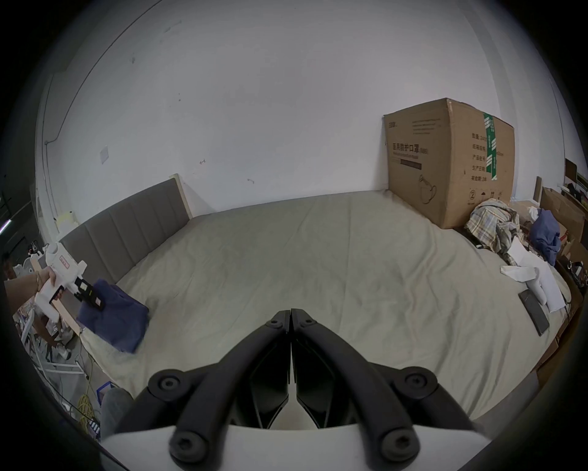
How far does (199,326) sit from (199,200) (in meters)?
1.12

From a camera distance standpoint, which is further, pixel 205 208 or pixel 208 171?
pixel 205 208

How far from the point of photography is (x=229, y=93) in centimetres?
82.3

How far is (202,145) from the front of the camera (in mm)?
1005

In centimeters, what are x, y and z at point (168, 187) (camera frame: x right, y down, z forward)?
(-89.2, -34.7, 99.7)

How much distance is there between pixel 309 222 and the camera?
0.74 metres

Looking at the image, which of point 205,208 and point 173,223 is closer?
point 173,223

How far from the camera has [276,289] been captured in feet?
1.39

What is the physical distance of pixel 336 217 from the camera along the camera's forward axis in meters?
0.75

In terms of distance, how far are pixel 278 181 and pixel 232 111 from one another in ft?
1.88

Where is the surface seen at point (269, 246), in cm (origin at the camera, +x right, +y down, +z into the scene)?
(-9.0, 3.7, 62.2)

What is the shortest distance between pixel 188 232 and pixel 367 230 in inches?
37.73

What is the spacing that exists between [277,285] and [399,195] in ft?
2.89

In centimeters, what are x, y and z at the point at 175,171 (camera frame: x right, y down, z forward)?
(-92.6, -50.3, 110.3)

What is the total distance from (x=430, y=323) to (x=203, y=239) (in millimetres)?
908

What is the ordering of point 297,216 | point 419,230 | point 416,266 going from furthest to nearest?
point 297,216 → point 419,230 → point 416,266

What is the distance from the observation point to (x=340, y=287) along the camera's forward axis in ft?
1.28

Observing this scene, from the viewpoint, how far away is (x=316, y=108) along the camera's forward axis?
2.795 feet

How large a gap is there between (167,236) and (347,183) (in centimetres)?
123.9

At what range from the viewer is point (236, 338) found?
0.999 feet

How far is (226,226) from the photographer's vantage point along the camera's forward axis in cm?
88.5

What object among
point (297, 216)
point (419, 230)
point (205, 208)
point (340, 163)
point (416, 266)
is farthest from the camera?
point (205, 208)
